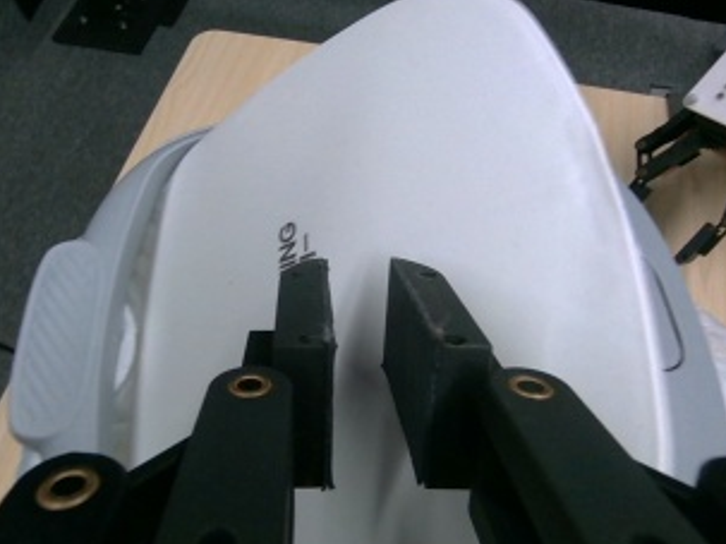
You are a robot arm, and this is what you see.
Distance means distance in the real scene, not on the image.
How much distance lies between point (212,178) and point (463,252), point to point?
Approximately 110 mm.
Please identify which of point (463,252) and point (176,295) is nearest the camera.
Point (463,252).
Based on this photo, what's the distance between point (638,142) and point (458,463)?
Approximately 428 mm.
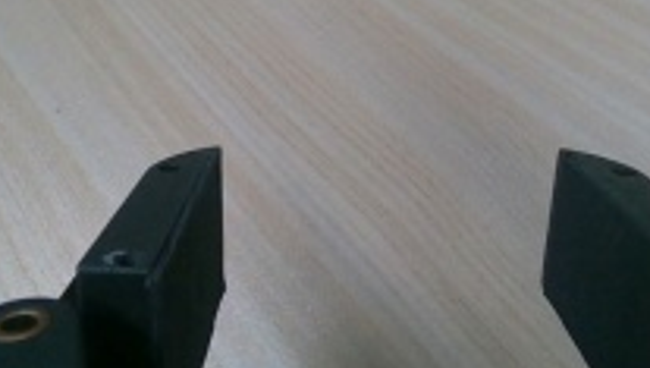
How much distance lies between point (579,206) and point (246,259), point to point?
Approximately 74 mm.
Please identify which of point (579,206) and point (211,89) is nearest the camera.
Point (579,206).
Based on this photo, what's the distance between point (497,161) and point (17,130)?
Approximately 116 mm.
